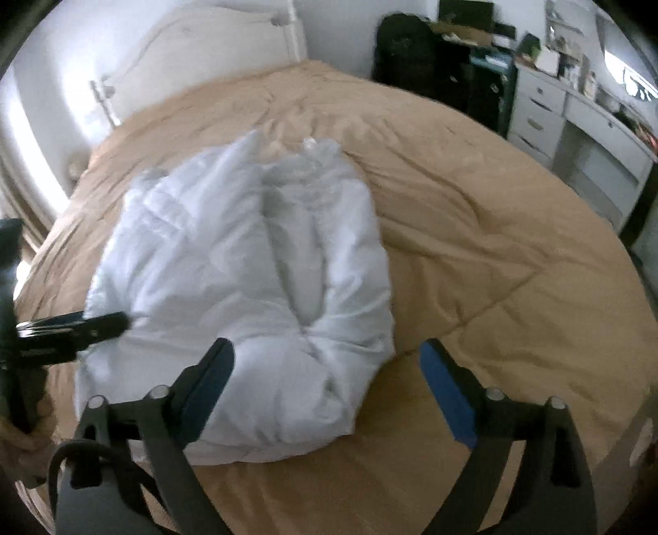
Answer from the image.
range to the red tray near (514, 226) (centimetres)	Can't see any red tray
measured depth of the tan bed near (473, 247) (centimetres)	23.2
